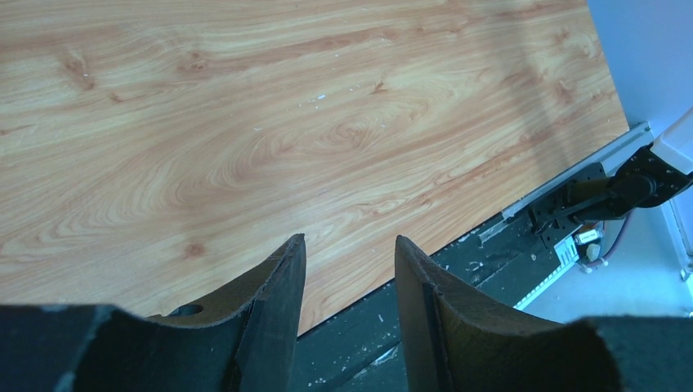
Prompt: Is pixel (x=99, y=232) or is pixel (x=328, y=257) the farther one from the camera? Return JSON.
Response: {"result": "pixel (x=328, y=257)"}

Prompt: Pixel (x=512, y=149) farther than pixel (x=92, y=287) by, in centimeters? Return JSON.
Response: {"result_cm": 23.1}

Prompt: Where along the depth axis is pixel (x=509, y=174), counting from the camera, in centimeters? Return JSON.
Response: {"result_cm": 49.2}

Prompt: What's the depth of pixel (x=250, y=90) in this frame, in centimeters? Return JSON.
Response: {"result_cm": 34.1}

